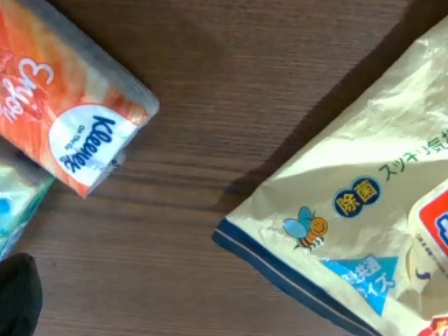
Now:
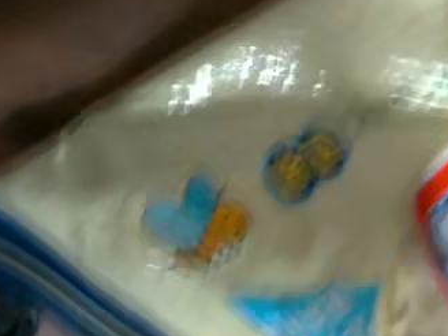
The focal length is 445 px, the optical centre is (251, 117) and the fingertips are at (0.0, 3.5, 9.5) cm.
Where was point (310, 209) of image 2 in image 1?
[358, 219]
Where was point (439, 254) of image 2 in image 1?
[442, 244]
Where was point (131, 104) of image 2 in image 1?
[277, 175]
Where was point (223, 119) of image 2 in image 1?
[315, 178]
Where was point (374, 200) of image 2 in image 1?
[394, 213]
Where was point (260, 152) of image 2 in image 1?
[333, 193]
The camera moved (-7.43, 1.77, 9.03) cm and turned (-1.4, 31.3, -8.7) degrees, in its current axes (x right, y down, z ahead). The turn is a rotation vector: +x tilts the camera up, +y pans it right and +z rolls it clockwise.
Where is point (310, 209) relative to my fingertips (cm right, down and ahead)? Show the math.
Same point in image 1: (358, 219)
Lens distortion: small
Without the rotation = (358, 219) rotated by (1.4, -31.3, 8.7) degrees = (93, 206)
Disparity in x = 93 - 310 = -217 px
Pixels from centre = 93 - 251 = -158 px
Depth = (focal length × move right - pixels from centre × move ahead) / disparity = (445 × (-7.43) - (-158) × 9.03) / (-217) = (-3306.35 - (-1426.74)) / (-217) = -1879.61 / (-217) = 8.7 cm
Right of the camera = (x - centre x) × depth / focal length = (310 - 251) × 8.7 / 445 = 1.2 cm
Down from the camera = (y - centre y) × depth / focal length = (209 - 117) × 8.7 / 445 = 1.8 cm
Offset = (right, down, depth) - fingertips = (1.2, 1.8, 8.7) - (0.0, 3.5, 9.5) = (1.2, -1.7, -0.8) cm
Is that point where the fingertips would close? no
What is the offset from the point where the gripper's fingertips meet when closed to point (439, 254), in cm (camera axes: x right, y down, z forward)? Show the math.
Same point in image 1: (442, 244)
Lens distortion: small
Without the rotation = (442, 244) rotated by (1.4, -31.3, 8.7) degrees = (169, 232)
Disparity in x = 169 - 439 = -270 px
Pixels from centre = 169 - 251 = -82 px
Depth = (focal length × move right - pixels from centre × move ahead) / disparity = (445 × (-7.43) - (-82) × 9.03) / (-270) = (-3306.35 - (-740.46)) / (-270) = -2565.89 / (-270) = 9.5 cm
Right of the camera = (x - centre x) × depth / focal length = (439 - 251) × 9.5 / 445 = 4.0 cm
Down from the camera = (y - centre y) × depth / focal length = (254 - 117) × 9.5 / 445 = 2.9 cm
Offset = (right, down, depth) - fingertips = (4.0, 2.9, 9.5) - (0.0, 3.5, 9.5) = (4.0, -0.6, 0.0) cm
Is that point where the fingertips would close? maybe
